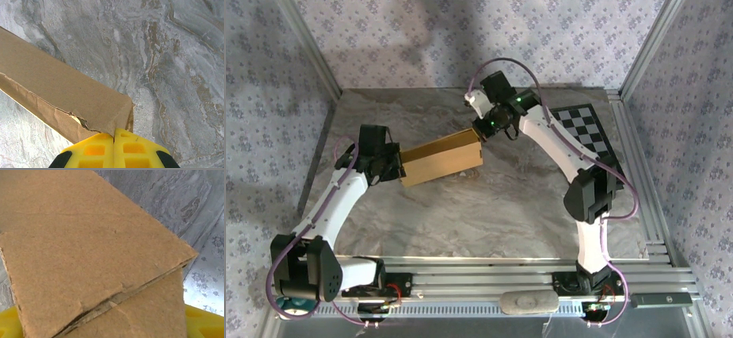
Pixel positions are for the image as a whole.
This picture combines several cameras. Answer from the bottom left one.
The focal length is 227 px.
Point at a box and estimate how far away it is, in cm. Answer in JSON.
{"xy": [77, 242], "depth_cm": 8.3}
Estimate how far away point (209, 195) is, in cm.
40.7
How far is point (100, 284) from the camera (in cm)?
6.9
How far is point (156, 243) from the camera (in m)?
0.079
